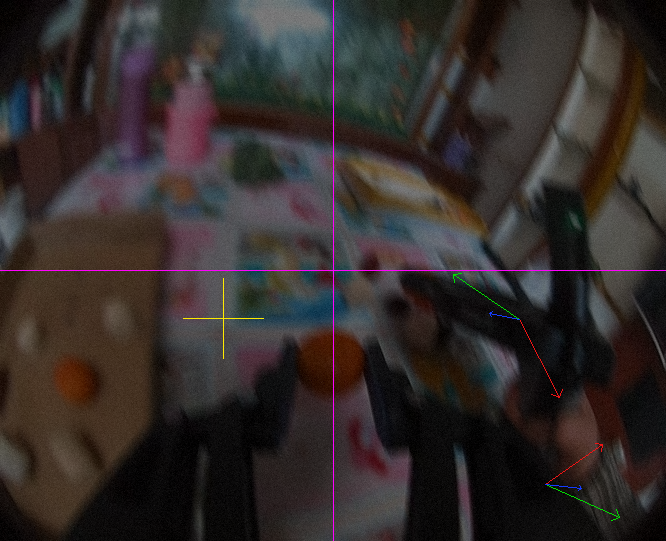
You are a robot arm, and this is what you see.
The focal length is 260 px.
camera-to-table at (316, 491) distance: 120 millimetres
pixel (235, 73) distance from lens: 885 millimetres
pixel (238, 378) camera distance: 162 millimetres
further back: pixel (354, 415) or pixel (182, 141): Pixel (182, 141)
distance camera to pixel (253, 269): 240 millimetres
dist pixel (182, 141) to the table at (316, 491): 477 millimetres
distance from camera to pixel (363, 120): 1210 millimetres
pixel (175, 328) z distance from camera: 170 millimetres
